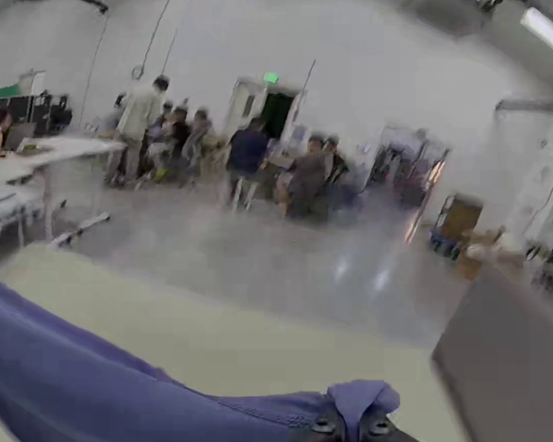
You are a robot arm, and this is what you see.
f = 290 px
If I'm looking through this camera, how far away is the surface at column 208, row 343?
33.6in
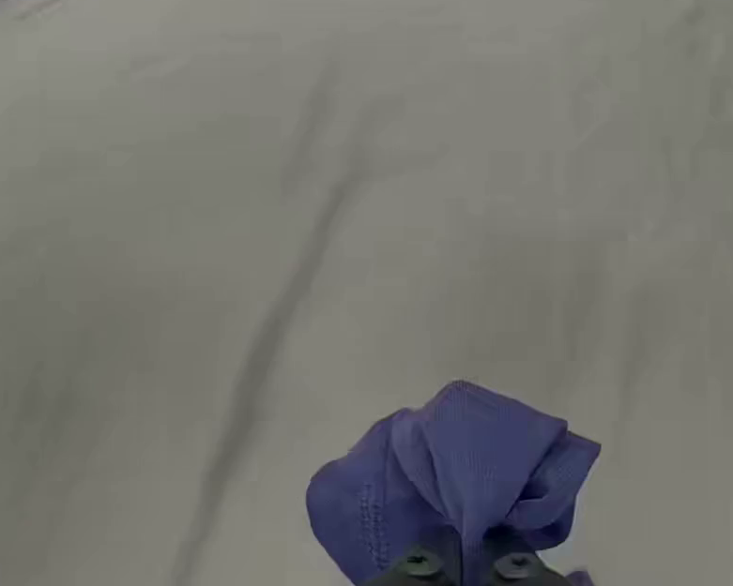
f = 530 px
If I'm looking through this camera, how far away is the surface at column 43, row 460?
11.5in
